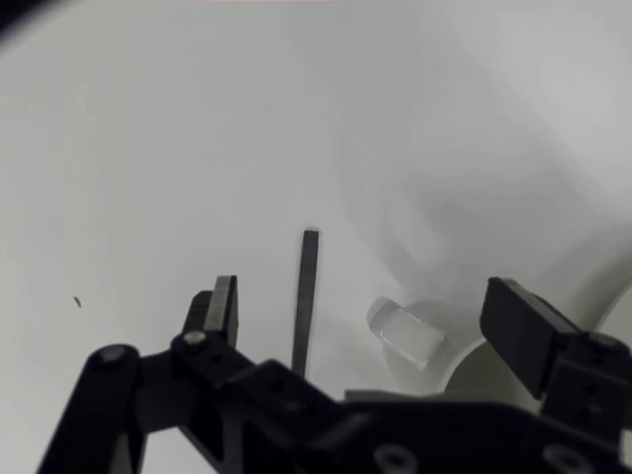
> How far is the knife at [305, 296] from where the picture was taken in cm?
Around 29.9 cm.
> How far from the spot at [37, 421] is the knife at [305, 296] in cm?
Around 19.2 cm.
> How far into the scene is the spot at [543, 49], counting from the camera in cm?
Around 31.4 cm.
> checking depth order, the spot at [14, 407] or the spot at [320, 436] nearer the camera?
The spot at [320, 436].
